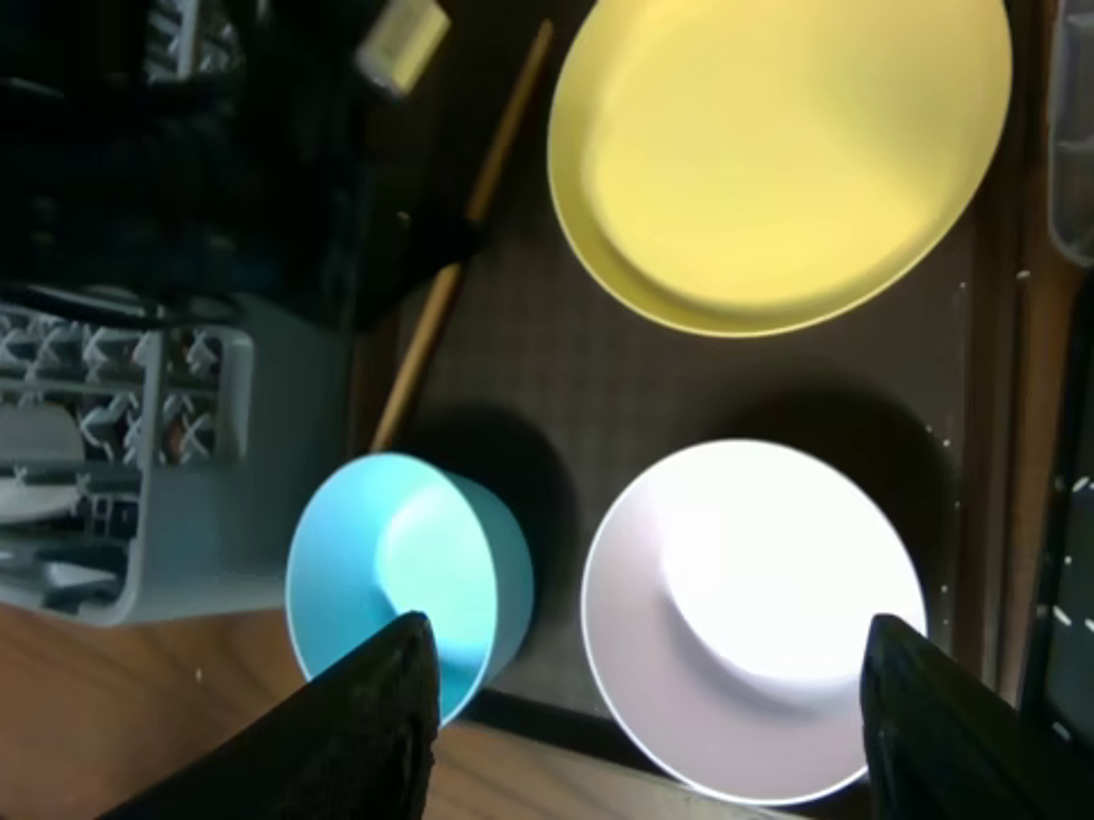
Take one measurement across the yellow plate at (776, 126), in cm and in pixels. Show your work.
Real span ≈ 17.8 cm
Opposite edges: (550, 168), (985, 168)
Span in the image = 985 - 550 = 435 px
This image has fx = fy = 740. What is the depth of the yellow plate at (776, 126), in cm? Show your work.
Depth = focal length · real span / span in the image = 740 · 17.8 / 435 = 30.3 cm
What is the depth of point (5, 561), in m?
0.40
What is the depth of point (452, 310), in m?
0.37
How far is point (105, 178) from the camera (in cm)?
20.6
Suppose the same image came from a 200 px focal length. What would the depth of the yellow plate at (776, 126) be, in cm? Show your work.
Depth = focal length · real span / span in the image = 200 · 17.8 / 435 = 8.2 cm
